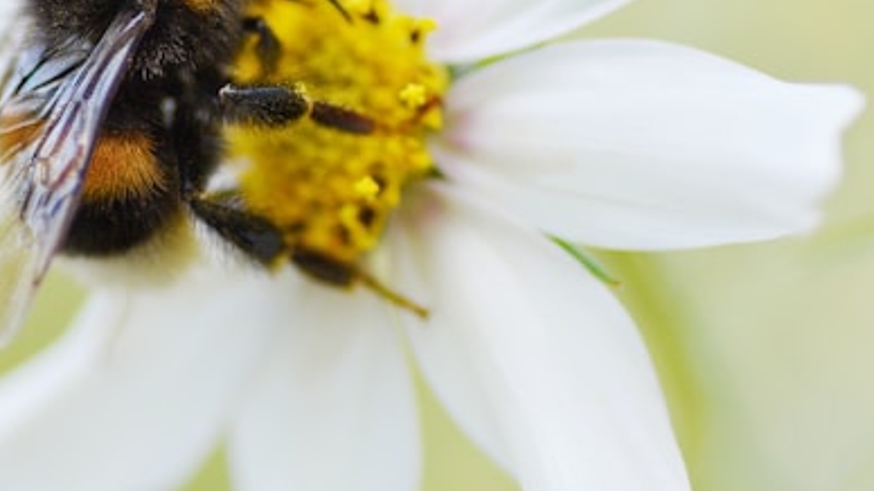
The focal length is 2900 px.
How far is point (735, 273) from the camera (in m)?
0.13
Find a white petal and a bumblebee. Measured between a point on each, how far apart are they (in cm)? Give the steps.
White petal: at (643, 145), depth ≈ 9.9 cm
Bumblebee: at (131, 88), depth ≈ 10.5 cm
Offset across the image ≈ 1.8 cm
Depth offset = 10.5 - 9.9 = 0.6 cm
Distance = √(offset across the image² + depth offset²) = √(1.8² + 0.6²) = 1.9 cm
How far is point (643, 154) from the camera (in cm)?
9.9
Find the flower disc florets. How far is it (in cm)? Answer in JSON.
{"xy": [357, 82], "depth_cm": 10.9}
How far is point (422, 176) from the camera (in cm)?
11.0
